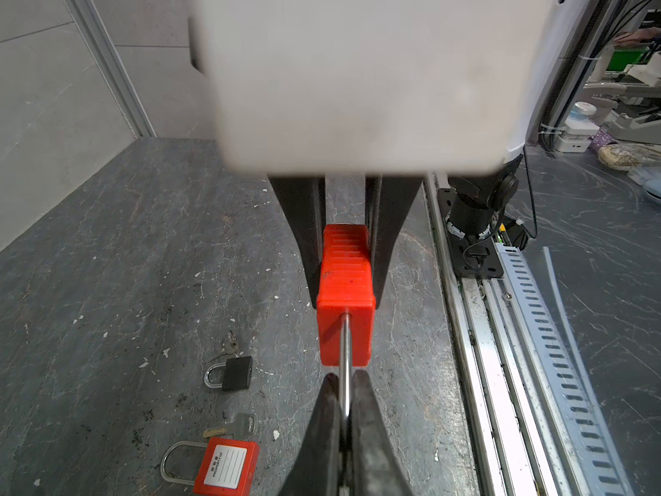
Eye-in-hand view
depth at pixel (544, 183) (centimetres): 54.4
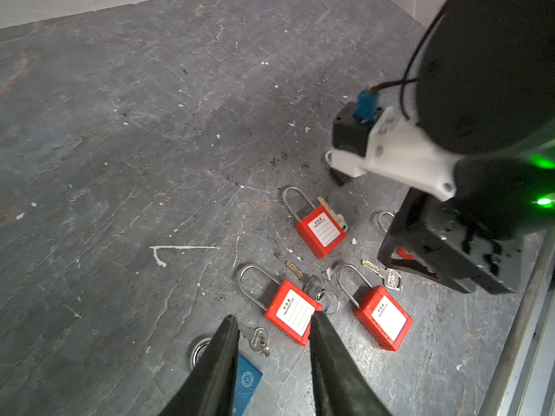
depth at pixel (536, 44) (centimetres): 6.0
